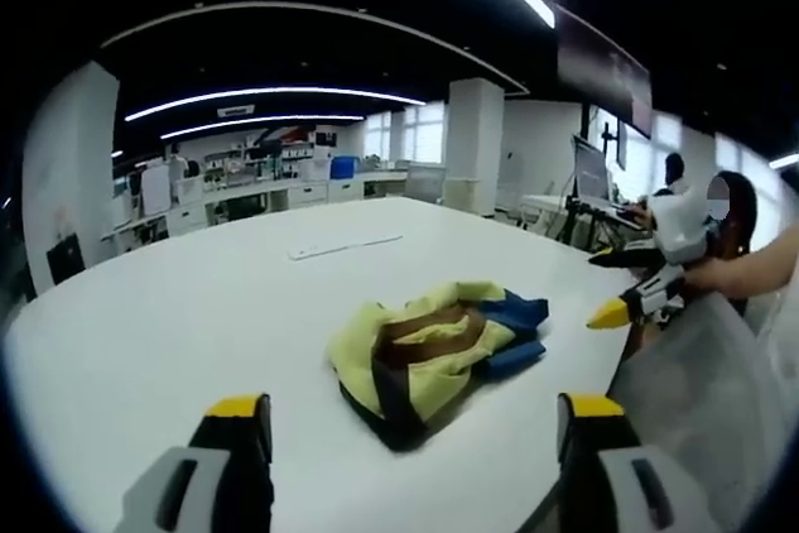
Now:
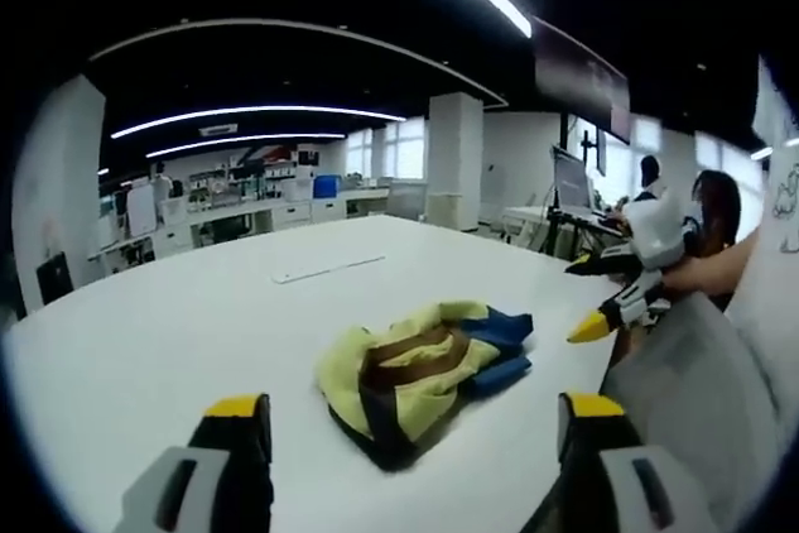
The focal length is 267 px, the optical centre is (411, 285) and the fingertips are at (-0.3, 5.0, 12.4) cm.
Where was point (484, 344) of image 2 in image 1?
[499, 326]
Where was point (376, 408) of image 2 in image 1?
[388, 386]
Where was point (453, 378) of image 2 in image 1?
[468, 358]
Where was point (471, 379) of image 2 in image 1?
[485, 361]
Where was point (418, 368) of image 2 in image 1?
[433, 346]
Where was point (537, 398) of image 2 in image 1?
[551, 382]
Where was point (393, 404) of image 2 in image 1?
[405, 383]
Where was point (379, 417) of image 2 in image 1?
[391, 395]
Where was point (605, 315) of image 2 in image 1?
[626, 302]
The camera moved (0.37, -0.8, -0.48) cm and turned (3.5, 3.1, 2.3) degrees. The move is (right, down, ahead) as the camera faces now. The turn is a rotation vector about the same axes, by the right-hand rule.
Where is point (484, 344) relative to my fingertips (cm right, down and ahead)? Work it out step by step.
In image 1: (499, 326)
Lens distortion: small
Without the rotation = (499, 326) rotated by (-3.5, -3.1, -2.3) degrees = (486, 339)
Parallax in y = 339 - 344 = -5 px, too small to triangulate
Estimated depth ≈ 30.0 cm
Right of the camera ≈ 8.6 cm
Down from the camera ≈ 6.9 cm
From the fingertips = (right, down, depth) - fingertips = (8.6, 6.9, 30.0) - (-0.3, 5.0, 12.4) = (8.9, 1.9, 17.6) cm
Would the fingertips close on that exact spot? no
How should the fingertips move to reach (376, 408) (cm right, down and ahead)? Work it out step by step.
In image 1: (388, 386)
Lens distortion: small
Without the rotation = (388, 386) rotated by (-3.5, -3.1, -2.3) degrees = (377, 407)
Parallax in x = 377 - 376 = 1 px, too small to triangulate
Estimated depth ≈ 21.0 cm
Right of the camera ≈ -3.0 cm
Down from the camera ≈ 10.5 cm
From the fingertips = (right, down, depth) - fingertips = (-3.0, 10.5, 21.0) - (-0.3, 5.0, 12.4) = (-2.7, 5.5, 8.6) cm
Would the fingertips close on that exact spot? no
